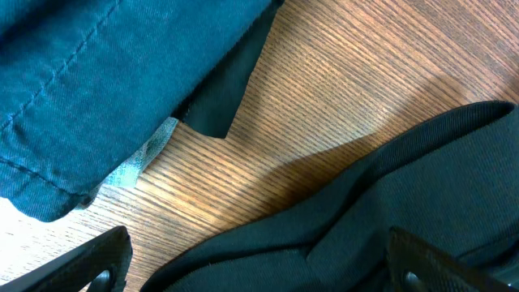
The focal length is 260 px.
Query: How far does the TCP still need to travel forward to reach the level of the dark cloth at (431, 186)?
Result: About 3.9 centimeters
Query: Sideways distance, fingertips to the dark cloth at (431, 186)?
Result: 8.7 centimeters right
